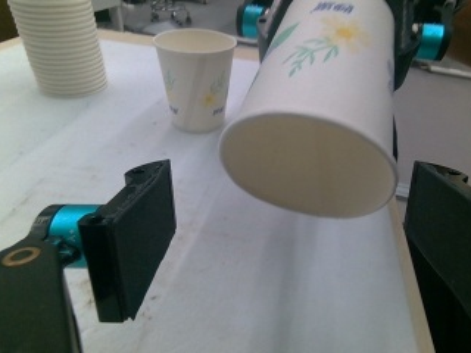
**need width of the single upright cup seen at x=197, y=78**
That'd be about 5.8 centimeters.

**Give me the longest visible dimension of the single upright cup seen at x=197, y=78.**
I'd put the single upright cup seen at x=197, y=78 at 9.7 centimeters.

